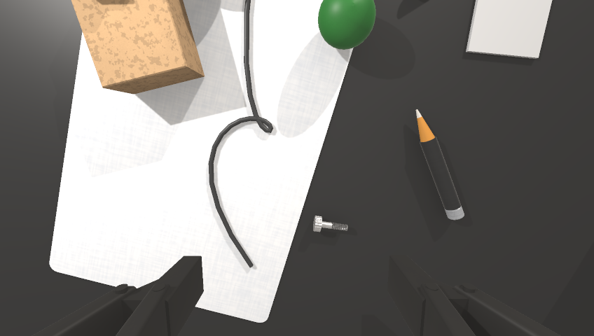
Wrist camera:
Where along the depth axis is the ball located at (346, 22), counting from the camera, in m? A rough figure will do. Use a full sentence. Answer: The ball located at (346, 22) has a depth from the camera of 0.17 metres.
Which lies at a shorter distance from the camera: the box located at (139, 43) or the tile located at (508, 27)? Use a full sentence. Answer: Of the two, the box located at (139, 43) and the tile located at (508, 27), the one nearest the camera is the box.
i need the depth for the marker located at (439, 170)
Answer in m. A rough figure will do. Use a full sentence. Answer: From where the picture was taken, the marker located at (439, 170) is about 0.22 metres away.
farther from camera: pixel (276, 285) or pixel (256, 46)? Use a full sentence. Answer: For pixel (276, 285) versus pixel (256, 46), the deeper object is pixel (276, 285).
Estimate, in the real 3D scene, the distance from the box located at (139, 43) to the tile located at (508, 27). Answer in m. A rough figure will do. Use a full sentence. Answer: The tile located at (508, 27) lies at a distance from the box located at (139, 43) of about 0.29 metres.
Does pixel (569, 195) sit beyond the 0.1 metres mark from the camera? Write 1 for yes and 0 for no. Answer: 1
